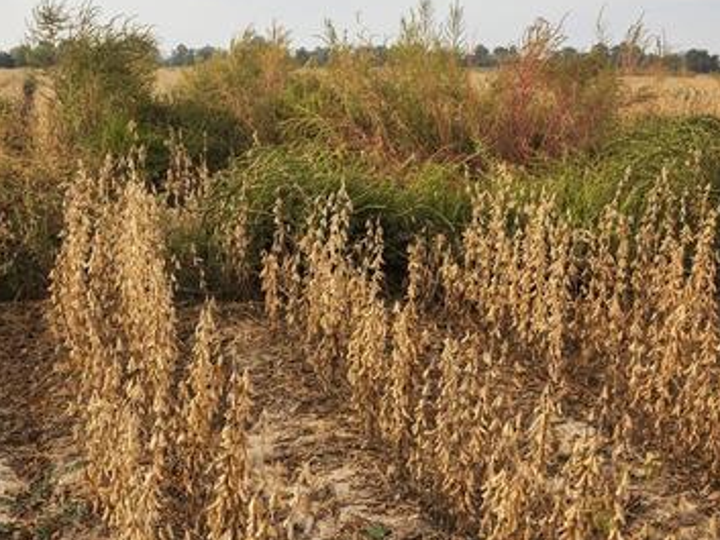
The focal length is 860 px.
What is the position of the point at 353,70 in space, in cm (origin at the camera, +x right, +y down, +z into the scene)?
(-7, -217, 933)

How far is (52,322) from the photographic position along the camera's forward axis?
205 inches

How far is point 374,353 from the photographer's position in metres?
4.04

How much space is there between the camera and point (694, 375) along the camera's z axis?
13.2ft

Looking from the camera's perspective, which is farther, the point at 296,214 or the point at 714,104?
the point at 714,104

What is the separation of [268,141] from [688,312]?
256 inches

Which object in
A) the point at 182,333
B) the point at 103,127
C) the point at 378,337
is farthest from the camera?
the point at 103,127

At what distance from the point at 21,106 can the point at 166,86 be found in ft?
12.6

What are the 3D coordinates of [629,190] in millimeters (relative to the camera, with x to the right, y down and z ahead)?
(2036, -618, 6873)

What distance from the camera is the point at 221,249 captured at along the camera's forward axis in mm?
6143

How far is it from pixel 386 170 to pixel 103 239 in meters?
3.02

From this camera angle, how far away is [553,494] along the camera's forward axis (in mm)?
3218

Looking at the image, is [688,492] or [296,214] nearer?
[688,492]

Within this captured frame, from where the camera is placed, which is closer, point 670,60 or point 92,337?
point 92,337

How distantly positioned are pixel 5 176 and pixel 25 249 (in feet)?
4.10

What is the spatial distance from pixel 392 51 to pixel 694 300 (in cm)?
600

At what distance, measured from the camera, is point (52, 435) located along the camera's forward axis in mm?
4322

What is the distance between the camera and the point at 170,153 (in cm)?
847

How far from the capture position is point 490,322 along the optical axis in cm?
563

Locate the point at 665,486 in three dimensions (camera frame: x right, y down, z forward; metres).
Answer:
(1.30, 0.92, 3.98)

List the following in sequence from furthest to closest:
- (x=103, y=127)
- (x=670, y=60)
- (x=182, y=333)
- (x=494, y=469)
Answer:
(x=670, y=60) → (x=103, y=127) → (x=182, y=333) → (x=494, y=469)

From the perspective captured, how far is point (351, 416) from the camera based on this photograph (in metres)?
4.42

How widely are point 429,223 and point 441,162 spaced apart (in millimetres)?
2137
